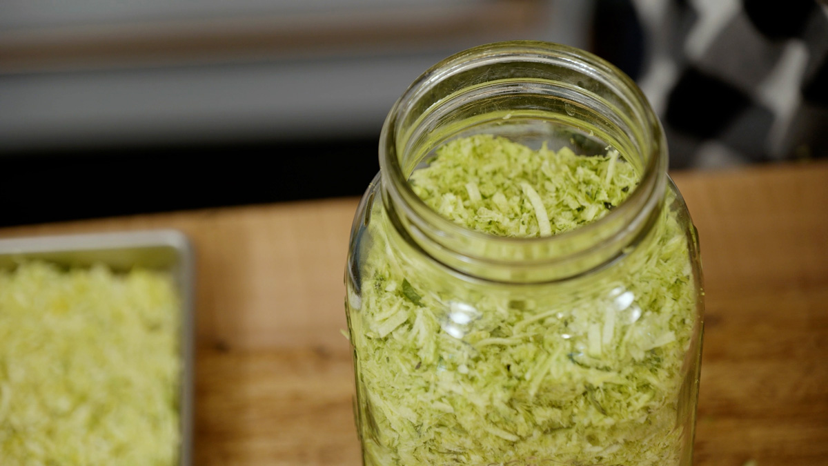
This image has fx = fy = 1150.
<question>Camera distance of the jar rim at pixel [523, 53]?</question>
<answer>36.2 centimetres</answer>
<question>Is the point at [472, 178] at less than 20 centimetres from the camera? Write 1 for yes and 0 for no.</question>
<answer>0</answer>
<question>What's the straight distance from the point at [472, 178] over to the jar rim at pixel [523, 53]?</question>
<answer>4.3 centimetres</answer>
